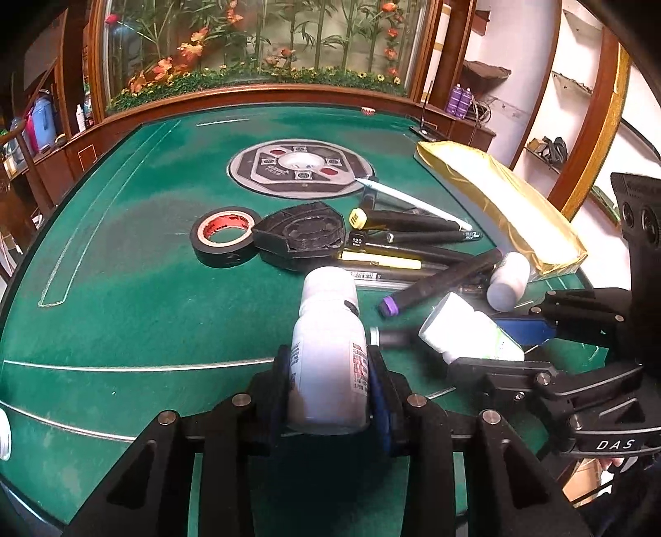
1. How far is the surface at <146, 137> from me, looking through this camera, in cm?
38.3 centimetres
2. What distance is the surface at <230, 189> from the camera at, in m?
0.254 metres
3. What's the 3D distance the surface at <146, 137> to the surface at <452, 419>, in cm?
65.5 centimetres
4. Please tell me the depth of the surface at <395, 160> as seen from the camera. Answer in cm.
36.3 centimetres
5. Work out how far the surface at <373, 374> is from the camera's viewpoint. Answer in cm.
9.5 centimetres
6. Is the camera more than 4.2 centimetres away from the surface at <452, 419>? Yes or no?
yes
